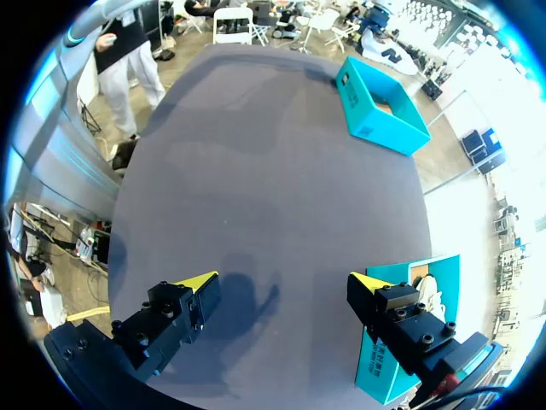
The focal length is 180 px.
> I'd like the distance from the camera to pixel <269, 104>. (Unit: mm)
approx. 487 mm
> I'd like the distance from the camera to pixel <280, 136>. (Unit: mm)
approx. 457 mm
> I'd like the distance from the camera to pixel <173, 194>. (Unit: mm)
approx. 350 mm
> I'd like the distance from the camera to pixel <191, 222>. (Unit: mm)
approx. 345 mm
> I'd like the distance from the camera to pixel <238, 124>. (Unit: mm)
approx. 440 mm
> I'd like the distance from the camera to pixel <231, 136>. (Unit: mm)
approx. 424 mm
